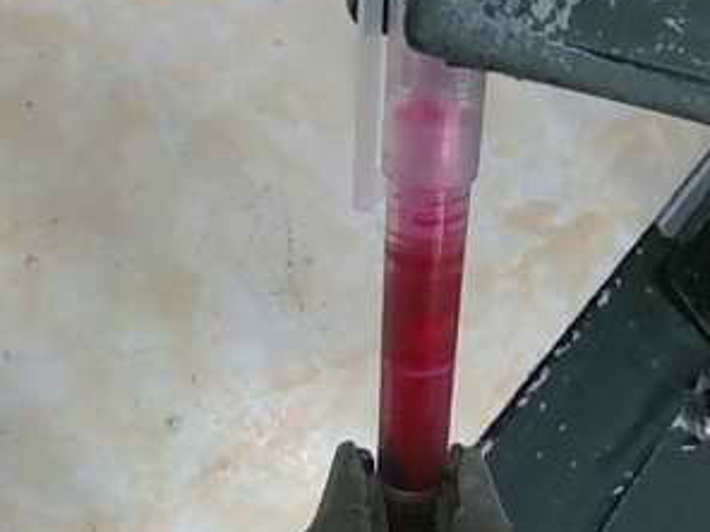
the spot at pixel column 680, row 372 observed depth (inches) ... 15.7
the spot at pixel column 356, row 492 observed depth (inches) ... 4.7
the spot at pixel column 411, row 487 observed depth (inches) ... 4.7
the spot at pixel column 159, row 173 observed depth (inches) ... 12.2
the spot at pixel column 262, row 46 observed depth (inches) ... 13.3
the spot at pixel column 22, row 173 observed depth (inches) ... 11.4
